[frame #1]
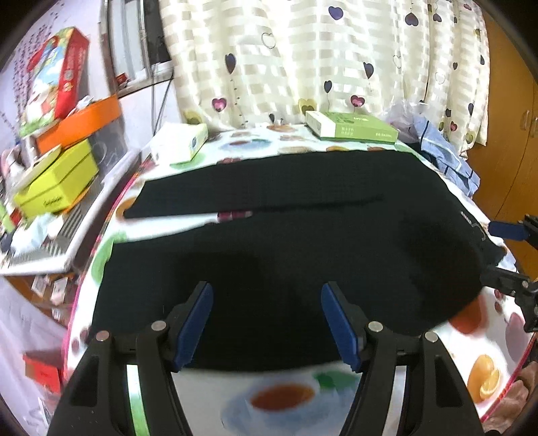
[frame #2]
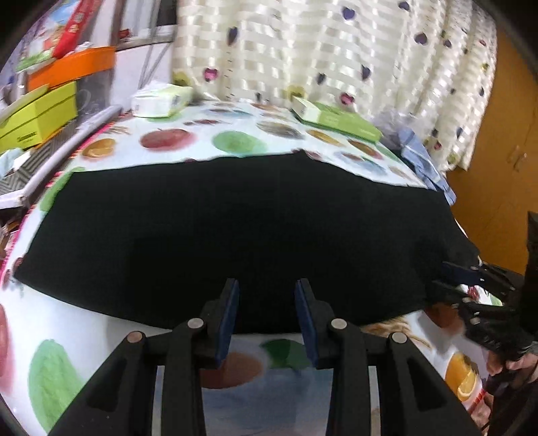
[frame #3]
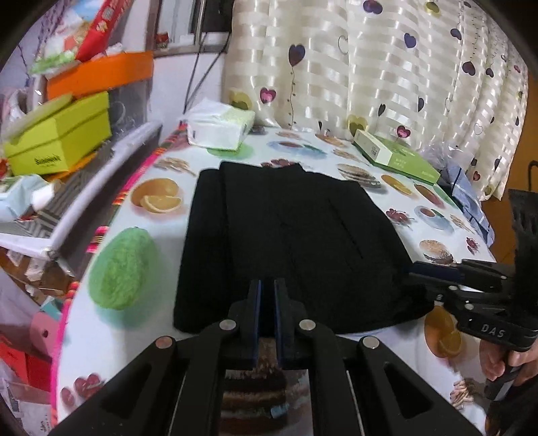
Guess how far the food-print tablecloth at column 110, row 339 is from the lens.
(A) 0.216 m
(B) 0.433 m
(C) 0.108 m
C

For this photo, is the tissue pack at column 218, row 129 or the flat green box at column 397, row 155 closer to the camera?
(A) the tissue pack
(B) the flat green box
A

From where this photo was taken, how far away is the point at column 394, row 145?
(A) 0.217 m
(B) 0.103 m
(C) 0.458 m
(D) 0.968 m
C

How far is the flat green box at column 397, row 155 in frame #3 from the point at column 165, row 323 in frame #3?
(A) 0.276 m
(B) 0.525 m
B

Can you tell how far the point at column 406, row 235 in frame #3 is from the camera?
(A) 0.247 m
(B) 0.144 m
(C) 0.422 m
A

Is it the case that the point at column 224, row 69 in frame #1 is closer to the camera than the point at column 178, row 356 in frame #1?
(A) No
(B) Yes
A

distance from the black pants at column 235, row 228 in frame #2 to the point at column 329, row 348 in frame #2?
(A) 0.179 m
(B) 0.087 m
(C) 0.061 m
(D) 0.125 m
D

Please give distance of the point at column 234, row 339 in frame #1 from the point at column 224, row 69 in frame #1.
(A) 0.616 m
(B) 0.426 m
A

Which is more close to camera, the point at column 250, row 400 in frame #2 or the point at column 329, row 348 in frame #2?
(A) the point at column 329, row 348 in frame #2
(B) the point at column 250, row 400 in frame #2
A

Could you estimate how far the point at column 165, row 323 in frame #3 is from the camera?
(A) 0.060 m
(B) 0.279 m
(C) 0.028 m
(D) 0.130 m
D

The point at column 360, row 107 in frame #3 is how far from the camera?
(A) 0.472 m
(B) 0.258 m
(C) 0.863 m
A

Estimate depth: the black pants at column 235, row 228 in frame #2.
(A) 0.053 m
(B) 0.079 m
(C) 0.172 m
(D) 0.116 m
C

